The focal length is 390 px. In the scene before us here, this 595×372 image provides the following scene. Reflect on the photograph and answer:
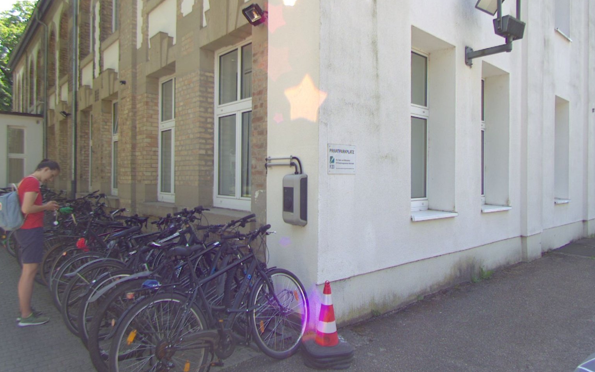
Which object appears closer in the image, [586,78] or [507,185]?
[507,185]

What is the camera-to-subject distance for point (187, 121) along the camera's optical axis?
19.2 ft

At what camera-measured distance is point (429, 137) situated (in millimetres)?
5800

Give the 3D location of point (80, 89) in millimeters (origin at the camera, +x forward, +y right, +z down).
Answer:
(10284, -5960, -2558)

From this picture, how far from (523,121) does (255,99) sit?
5.33 meters

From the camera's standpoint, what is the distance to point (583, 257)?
25.5 ft

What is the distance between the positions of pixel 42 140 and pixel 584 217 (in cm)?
1804

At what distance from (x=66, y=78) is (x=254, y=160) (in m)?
10.4

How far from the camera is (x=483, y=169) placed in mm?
7212

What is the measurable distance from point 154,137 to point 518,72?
6.79 metres

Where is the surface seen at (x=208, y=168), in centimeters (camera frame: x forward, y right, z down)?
(573, -134, -25)

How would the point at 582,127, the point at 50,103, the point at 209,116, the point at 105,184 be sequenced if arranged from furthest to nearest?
the point at 50,103, the point at 582,127, the point at 105,184, the point at 209,116

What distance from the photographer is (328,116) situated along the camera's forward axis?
12.3 ft

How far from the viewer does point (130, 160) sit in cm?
743

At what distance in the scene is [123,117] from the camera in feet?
25.4

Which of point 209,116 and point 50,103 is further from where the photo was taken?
point 50,103

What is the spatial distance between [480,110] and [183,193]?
186 inches

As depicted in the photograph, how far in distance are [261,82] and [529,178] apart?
5.47 m

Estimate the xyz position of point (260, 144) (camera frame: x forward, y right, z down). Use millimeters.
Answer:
(4535, -442, -476)

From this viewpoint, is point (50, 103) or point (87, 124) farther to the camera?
point (50, 103)

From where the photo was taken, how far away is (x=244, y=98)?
5.16 meters

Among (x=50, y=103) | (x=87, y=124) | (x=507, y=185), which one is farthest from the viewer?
(x=50, y=103)

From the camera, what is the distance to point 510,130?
6882mm
